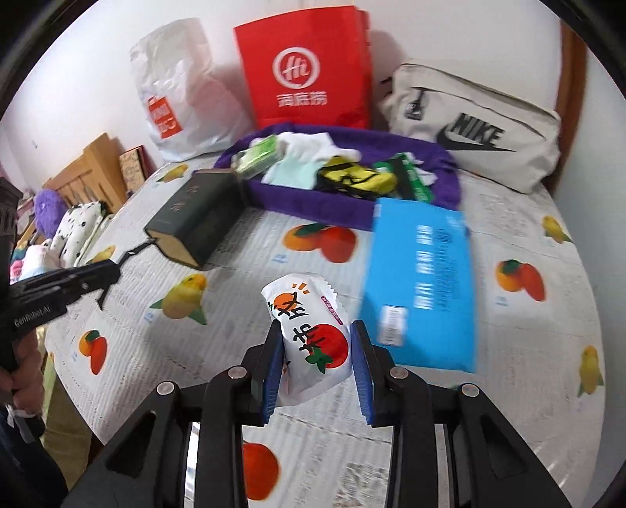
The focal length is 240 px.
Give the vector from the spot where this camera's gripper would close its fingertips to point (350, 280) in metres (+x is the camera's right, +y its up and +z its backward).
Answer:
(0.031, 0.022, -0.108)

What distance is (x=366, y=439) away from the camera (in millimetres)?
145

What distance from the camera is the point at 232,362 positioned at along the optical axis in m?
0.193

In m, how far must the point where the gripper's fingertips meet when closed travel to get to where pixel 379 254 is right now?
0.082

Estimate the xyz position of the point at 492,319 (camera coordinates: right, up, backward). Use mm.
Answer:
(173, -53, -189)

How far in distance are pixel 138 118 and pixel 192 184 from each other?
67.1 centimetres

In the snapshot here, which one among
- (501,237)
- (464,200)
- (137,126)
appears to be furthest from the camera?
(137,126)

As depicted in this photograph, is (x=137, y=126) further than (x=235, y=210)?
Yes

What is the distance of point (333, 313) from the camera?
0.389 ft

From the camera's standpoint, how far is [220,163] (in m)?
0.348

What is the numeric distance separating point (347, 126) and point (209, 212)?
30.0cm

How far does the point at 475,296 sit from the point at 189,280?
0.316 m

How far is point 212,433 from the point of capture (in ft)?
0.155

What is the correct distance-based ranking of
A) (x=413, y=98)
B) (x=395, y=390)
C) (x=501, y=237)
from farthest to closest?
(x=413, y=98) → (x=501, y=237) → (x=395, y=390)

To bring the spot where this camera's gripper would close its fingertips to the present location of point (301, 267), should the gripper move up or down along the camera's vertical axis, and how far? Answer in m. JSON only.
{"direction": "up", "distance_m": 0.034}

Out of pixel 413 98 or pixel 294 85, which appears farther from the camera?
pixel 294 85

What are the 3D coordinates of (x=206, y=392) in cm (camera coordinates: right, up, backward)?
(-3.5, -4.0, -6.2)

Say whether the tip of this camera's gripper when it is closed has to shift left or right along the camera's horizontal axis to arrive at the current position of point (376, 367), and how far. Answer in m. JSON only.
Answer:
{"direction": "right", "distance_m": 0.020}

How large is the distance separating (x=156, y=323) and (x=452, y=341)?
11.13 inches

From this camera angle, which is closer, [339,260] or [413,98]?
[339,260]

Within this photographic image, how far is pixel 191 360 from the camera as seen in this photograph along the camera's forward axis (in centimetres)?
19.5

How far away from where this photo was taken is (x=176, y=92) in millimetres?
303

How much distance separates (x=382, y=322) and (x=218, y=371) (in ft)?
0.491

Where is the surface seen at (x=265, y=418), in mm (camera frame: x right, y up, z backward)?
(-16, -47, -63)

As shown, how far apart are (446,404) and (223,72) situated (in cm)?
69.2

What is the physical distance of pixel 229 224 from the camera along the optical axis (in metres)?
0.290

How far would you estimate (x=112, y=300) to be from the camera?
247 mm
